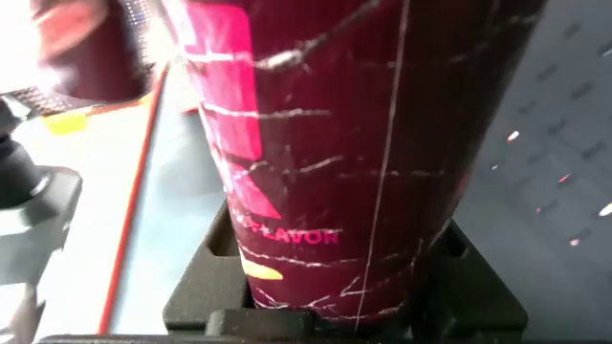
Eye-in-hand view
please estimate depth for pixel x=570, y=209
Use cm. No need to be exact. roughly 21 centimeters
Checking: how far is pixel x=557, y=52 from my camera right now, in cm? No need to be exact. roughly 20 centimeters
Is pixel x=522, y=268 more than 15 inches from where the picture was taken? nope
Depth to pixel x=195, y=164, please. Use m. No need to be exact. roughly 0.30 meters
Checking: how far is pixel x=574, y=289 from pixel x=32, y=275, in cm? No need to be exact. roughly 51 centimeters
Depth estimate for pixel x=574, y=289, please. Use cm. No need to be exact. roughly 21 centimeters
